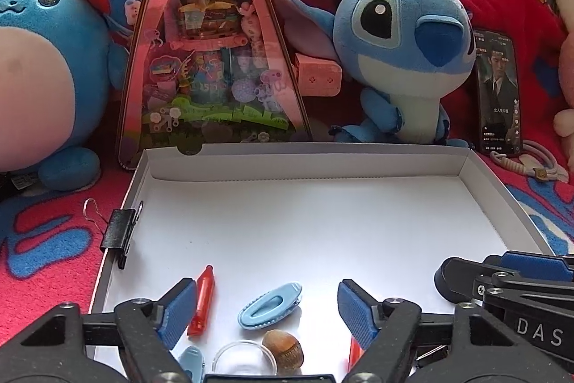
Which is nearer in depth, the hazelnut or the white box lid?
The hazelnut
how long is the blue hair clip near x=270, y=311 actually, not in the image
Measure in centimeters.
3.8 centimeters
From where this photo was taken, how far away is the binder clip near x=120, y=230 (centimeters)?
18.3 centimeters
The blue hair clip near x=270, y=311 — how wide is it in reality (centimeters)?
1.8 centimeters
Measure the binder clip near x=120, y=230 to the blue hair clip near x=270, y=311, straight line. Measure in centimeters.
9.8 centimeters
